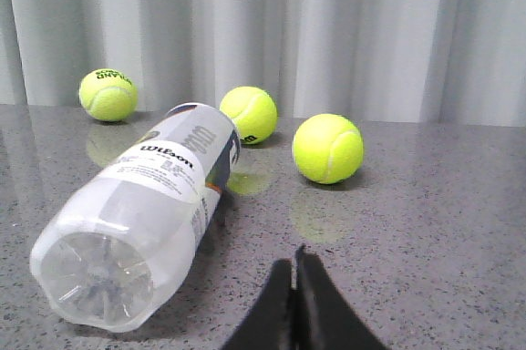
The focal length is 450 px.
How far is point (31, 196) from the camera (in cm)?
37.9
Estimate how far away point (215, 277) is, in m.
0.285
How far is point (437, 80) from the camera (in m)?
0.655
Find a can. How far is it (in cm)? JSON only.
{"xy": [137, 223], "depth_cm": 21.9}
